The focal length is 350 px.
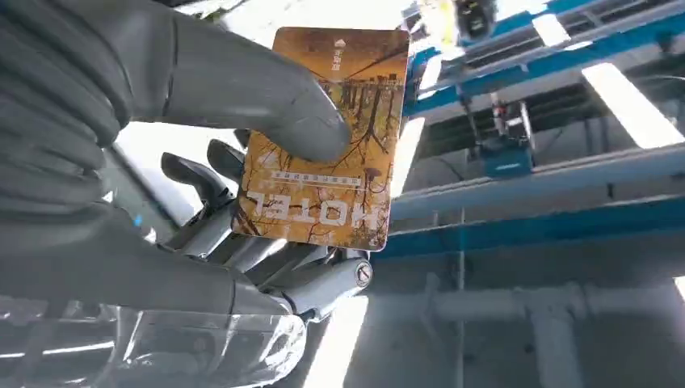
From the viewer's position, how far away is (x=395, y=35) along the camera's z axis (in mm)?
134

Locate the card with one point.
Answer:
(323, 179)
